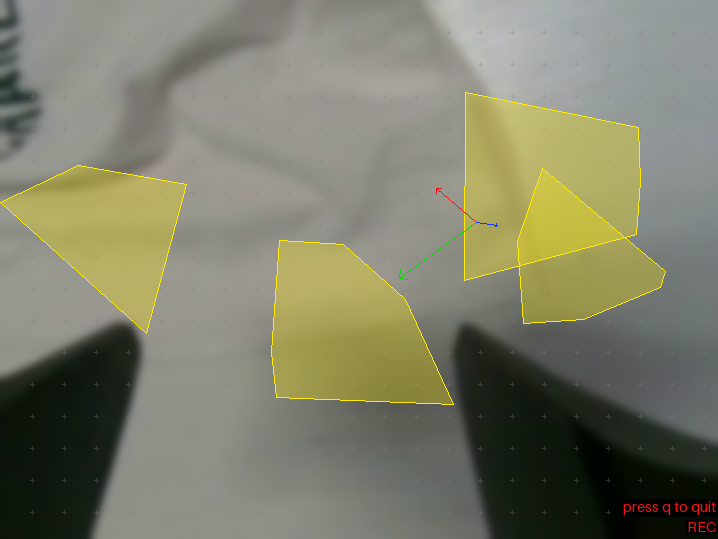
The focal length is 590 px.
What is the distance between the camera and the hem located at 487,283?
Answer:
21.3cm.
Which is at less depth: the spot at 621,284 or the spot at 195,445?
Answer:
The spot at 621,284.
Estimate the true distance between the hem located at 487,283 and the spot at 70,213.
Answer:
17.5cm.
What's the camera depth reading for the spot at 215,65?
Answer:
22.2cm.
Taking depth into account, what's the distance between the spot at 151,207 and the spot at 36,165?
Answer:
5.7cm.
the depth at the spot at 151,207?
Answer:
23.8cm.
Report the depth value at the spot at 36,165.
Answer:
24.5cm.
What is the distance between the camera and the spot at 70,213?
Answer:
24.6cm.
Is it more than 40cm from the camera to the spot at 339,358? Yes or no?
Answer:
No.
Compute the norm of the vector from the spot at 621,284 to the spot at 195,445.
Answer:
18.0cm.
